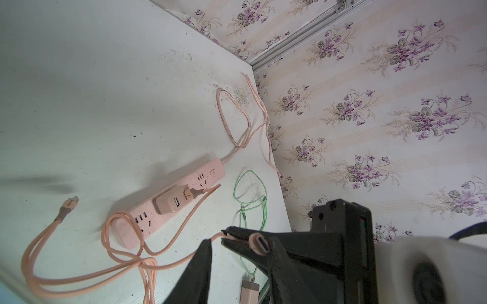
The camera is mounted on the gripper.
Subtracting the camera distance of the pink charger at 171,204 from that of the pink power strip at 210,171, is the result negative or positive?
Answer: Positive.
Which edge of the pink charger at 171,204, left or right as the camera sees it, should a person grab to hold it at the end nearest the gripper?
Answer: Right.
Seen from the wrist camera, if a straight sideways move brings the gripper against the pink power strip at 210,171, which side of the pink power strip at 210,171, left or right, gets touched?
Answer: Right.
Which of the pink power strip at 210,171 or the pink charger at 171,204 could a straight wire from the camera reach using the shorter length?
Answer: The pink charger.
